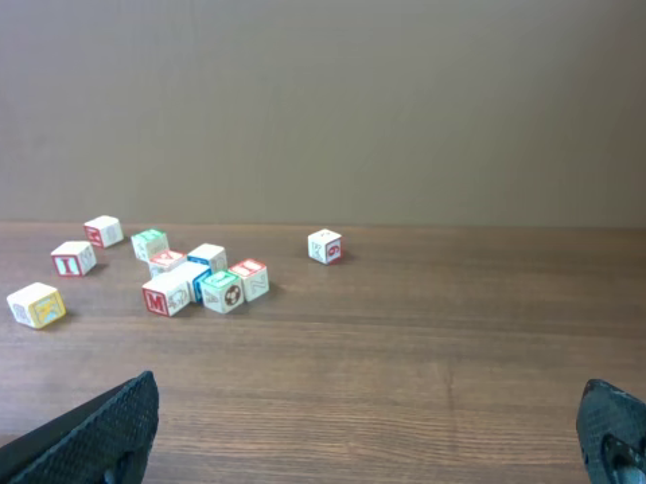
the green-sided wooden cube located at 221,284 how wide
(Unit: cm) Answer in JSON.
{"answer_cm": 3.9}
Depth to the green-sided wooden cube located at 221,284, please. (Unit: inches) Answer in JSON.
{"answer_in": 17.0}
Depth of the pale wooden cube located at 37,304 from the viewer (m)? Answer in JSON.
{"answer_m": 0.407}
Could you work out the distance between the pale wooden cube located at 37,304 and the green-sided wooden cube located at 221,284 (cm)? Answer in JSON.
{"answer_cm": 17.0}
